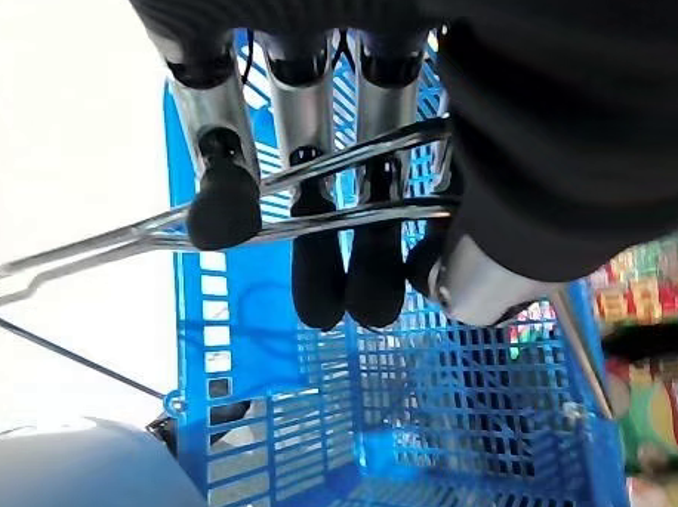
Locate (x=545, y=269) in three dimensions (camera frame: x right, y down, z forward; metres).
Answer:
(0.033, 0.003, 0.078)

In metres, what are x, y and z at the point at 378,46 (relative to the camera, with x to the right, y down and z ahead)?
(0.010, -0.052, 0.123)

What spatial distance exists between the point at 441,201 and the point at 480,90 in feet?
0.22

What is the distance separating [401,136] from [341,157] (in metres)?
0.02

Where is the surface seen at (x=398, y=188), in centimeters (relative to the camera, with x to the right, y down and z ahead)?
(1.7, -1.9, 14.0)

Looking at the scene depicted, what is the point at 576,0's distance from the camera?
1.93 inches

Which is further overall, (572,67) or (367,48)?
(367,48)

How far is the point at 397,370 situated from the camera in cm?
49.3

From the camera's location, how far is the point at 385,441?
480 millimetres

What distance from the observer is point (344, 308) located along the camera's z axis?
14.5 cm

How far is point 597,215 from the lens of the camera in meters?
0.07

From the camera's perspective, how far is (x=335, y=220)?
13.3 cm

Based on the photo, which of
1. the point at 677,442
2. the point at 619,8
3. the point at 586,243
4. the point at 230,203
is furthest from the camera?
the point at 677,442

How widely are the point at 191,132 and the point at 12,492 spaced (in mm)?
151

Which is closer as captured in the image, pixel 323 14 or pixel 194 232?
pixel 323 14

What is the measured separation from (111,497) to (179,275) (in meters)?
0.14

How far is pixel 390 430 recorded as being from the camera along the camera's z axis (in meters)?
0.48

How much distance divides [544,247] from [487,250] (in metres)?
0.01

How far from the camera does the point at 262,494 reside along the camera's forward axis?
34.1 centimetres

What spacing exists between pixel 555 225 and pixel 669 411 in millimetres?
527

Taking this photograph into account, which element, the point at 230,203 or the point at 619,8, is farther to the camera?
the point at 230,203

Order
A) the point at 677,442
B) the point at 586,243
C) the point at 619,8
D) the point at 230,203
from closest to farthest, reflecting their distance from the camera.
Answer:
the point at 619,8, the point at 586,243, the point at 230,203, the point at 677,442

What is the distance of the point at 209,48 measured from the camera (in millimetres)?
97
